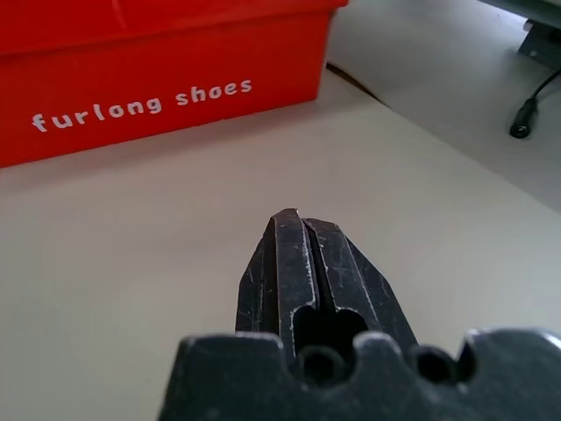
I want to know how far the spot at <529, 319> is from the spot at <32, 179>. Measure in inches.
9.1
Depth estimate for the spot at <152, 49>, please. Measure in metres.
0.163
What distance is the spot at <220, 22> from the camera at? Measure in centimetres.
16.6
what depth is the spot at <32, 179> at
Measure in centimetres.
17.3
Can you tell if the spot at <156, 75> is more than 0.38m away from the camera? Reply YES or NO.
NO.
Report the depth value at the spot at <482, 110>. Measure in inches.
9.0
